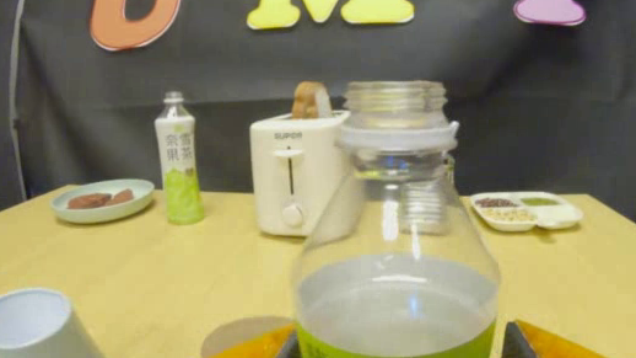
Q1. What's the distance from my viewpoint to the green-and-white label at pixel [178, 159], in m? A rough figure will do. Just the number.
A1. 0.58

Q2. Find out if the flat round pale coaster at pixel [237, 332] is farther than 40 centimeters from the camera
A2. no

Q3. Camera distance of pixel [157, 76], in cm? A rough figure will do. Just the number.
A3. 81

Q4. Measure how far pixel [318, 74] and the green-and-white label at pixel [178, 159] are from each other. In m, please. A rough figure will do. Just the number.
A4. 0.34

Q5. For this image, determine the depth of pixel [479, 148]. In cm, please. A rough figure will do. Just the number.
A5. 73

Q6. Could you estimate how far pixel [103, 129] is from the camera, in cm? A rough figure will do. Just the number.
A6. 86

